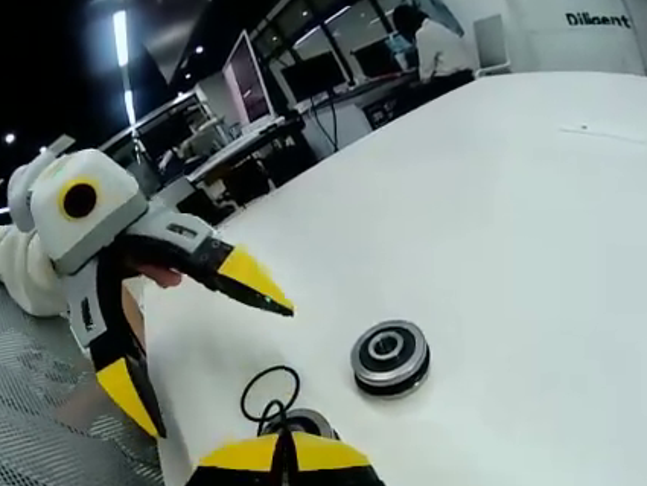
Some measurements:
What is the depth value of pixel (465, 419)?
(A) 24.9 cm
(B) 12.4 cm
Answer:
B
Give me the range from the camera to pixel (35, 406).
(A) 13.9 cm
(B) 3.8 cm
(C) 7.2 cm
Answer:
A
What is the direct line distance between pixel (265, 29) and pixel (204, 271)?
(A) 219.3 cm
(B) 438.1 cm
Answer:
B
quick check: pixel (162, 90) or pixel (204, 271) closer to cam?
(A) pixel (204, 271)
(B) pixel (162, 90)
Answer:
A
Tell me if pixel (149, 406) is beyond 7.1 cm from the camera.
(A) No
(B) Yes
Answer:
B
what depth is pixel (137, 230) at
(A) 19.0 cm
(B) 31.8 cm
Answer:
A
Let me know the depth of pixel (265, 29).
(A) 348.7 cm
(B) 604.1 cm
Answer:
A
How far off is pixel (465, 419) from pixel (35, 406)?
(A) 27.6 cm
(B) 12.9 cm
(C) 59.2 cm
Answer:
A
